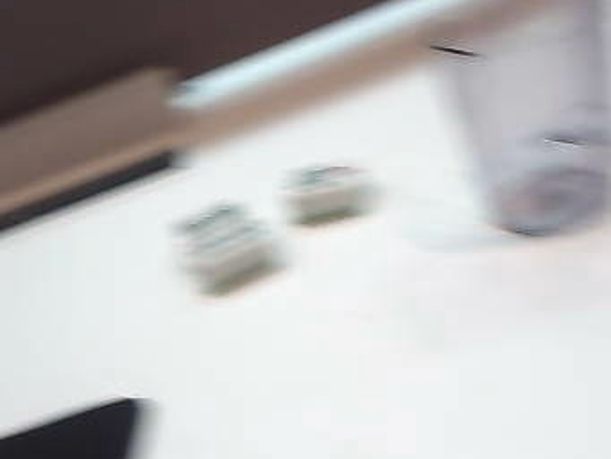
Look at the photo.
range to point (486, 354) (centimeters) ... 34
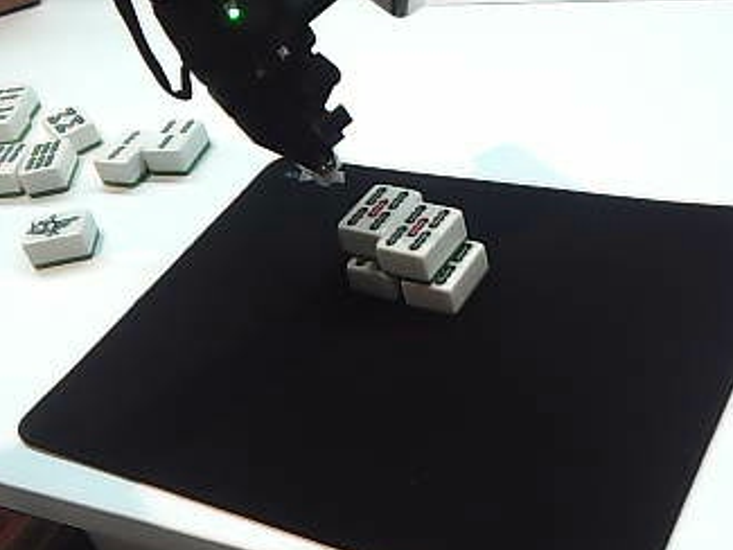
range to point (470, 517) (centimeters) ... 46
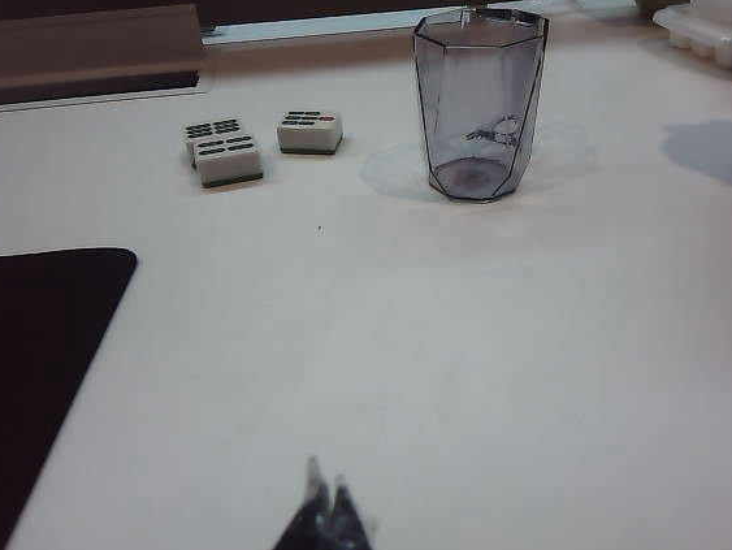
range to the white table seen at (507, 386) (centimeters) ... 26
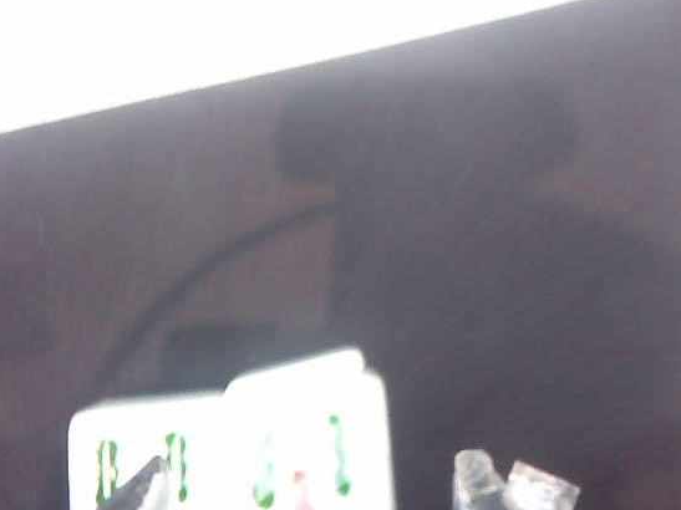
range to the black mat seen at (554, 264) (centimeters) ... 16
